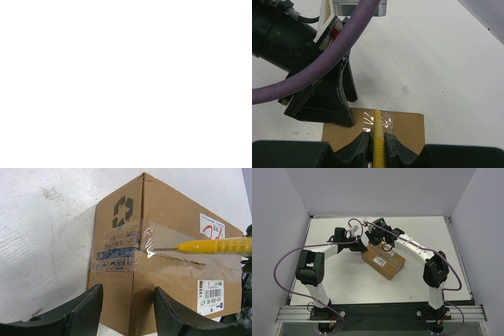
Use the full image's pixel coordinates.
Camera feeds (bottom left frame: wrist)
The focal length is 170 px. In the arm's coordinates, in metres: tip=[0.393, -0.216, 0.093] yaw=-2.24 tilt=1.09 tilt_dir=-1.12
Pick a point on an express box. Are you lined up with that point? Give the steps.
Express box: at (167, 264)
Spot straight below the gripper: (127, 289)
Error right in the picture ≈ 0.038 m
Error up in the picture ≈ 0.023 m
Picture right, in the arm's axes = (cos(yaw), sin(yaw)) = (cos(-2.24), sin(-2.24)) = (-0.620, -0.784)
Picture up, in the arm's axes = (-sin(yaw), cos(yaw)) = (0.784, -0.620)
Move = error right × picture right + error up × picture up = 0.038 × (-0.620, -0.784) + 0.023 × (0.784, -0.620) = (-0.006, -0.044) m
Target = tip + move = (0.393, -0.216) + (-0.006, -0.044) = (0.387, -0.260) m
Distance to move = √((-0.006)² + (-0.044)²) = 0.044 m
Lined up (within 0.02 m)? 0.044 ≥ 0.02, so no
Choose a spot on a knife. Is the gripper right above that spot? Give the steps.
Knife: at (222, 245)
Spot straight below the gripper: (127, 289)
Error right in the picture ≈ 0.012 m
Error up in the picture ≈ 0.030 m
Picture right, in the arm's axes = (cos(yaw), sin(yaw)) = (cos(-2.24), sin(-2.24)) = (-0.620, -0.784)
Picture up, in the arm's axes = (-sin(yaw), cos(yaw)) = (0.784, -0.620)
Move = error right × picture right + error up × picture up = 0.012 × (-0.620, -0.784) + 0.030 × (0.784, -0.620) = (0.016, -0.028) m
Target = tip + move = (0.393, -0.216) + (0.016, -0.028) = (0.409, -0.244) m
Distance to move = √(0.016² + (-0.028)²) = 0.032 m
Lined up (within 0.02 m)? 0.032 ≥ 0.02, so no
